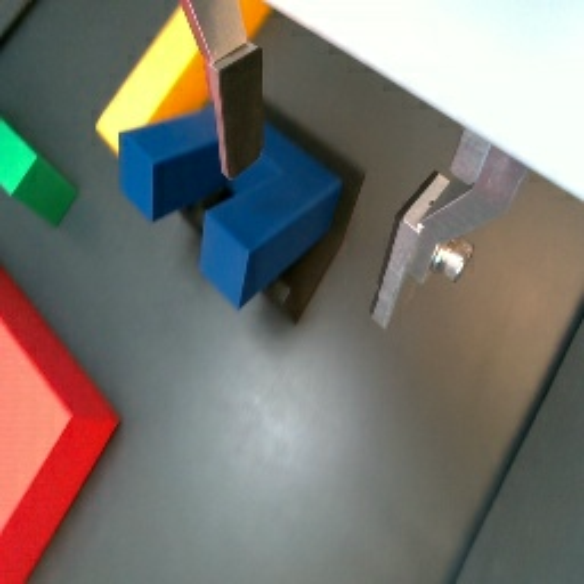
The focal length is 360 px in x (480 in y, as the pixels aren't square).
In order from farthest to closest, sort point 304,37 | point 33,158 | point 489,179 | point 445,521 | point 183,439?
point 304,37
point 33,158
point 183,439
point 445,521
point 489,179

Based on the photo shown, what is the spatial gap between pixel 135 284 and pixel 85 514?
13.1cm

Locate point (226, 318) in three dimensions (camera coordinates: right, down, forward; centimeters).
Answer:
(-4.4, 1.3, 26.8)

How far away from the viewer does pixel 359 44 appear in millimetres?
79

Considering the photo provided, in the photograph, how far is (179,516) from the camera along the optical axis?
24.2 cm

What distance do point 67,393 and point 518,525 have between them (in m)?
0.278

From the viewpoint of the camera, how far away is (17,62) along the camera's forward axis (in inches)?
14.45

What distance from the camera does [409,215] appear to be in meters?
0.106

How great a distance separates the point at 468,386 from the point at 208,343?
181mm

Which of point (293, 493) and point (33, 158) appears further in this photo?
point (33, 158)

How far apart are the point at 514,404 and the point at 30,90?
47.0cm

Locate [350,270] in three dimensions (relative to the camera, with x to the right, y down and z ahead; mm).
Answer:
(47, -13, 261)

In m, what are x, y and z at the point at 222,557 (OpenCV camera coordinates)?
(-0.041, 0.129, 0.232)

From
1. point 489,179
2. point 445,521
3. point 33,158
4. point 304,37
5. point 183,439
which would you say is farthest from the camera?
point 304,37

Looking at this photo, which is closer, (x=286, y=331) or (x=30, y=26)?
(x=286, y=331)

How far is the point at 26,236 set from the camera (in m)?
0.316

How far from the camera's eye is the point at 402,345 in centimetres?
24.3

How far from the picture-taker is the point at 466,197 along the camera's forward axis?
9.4 cm

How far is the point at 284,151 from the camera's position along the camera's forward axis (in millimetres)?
245

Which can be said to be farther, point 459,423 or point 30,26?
point 30,26

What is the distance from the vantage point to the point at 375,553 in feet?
0.717

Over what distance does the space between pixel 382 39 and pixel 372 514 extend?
0.689ft

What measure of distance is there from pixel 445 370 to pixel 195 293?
0.185m
